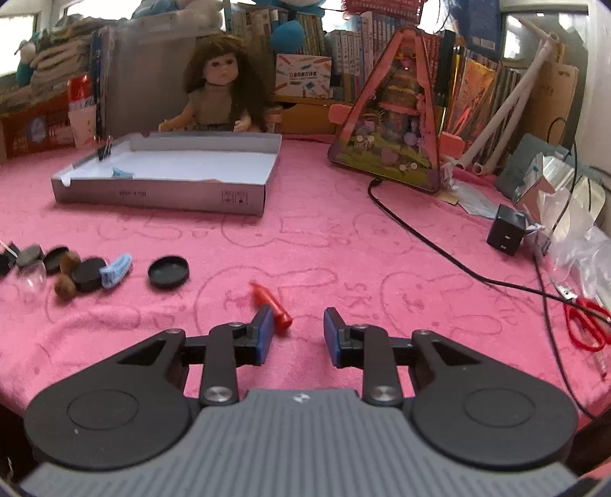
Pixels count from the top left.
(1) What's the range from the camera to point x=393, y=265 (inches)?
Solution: 9.6 in
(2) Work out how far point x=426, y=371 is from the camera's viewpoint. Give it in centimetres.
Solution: 6.9 cm
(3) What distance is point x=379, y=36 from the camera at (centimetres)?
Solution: 50.0 cm
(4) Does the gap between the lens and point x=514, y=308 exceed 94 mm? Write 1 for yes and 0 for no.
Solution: 1
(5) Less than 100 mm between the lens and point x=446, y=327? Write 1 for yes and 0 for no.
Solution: 0
